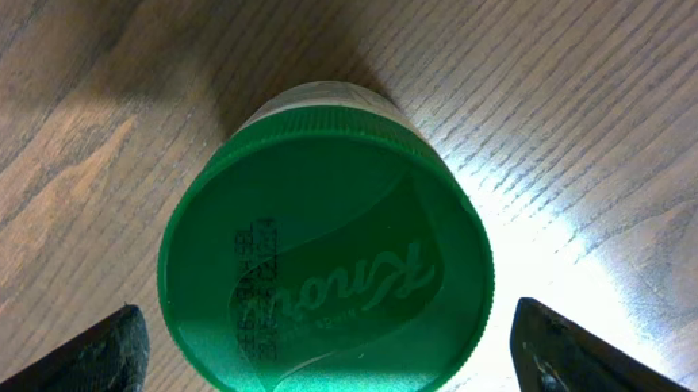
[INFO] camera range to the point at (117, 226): 0.169 meters
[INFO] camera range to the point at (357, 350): 0.091 meters
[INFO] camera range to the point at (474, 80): 0.156 meters
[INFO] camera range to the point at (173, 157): 0.161 meters
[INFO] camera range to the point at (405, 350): 0.091 meters
